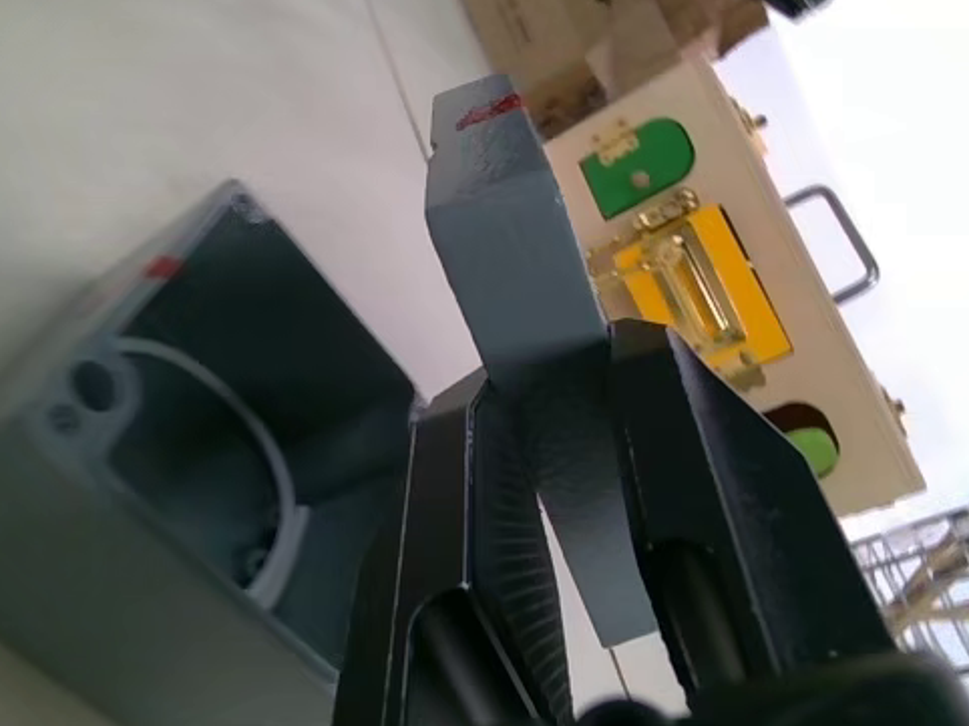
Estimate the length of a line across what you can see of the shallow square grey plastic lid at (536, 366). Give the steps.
True span ≈ 1.4 cm
Edge pixels: (492, 382), (606, 341)
Span in pixels = √((606 - 492)² + (382 - 341)²) = 121 px
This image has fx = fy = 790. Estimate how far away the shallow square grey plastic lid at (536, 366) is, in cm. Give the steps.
Depth = focal length · true span / span in pixels = 790 · 1.4 / 121 = 9.1 cm
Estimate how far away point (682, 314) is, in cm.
46.4
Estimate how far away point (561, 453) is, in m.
0.096
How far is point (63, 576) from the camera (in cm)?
10.4
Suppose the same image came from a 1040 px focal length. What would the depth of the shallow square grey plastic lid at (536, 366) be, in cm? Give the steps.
Depth = focal length · true span / span in pixels = 1040 · 1.4 / 121 = 12.0 cm
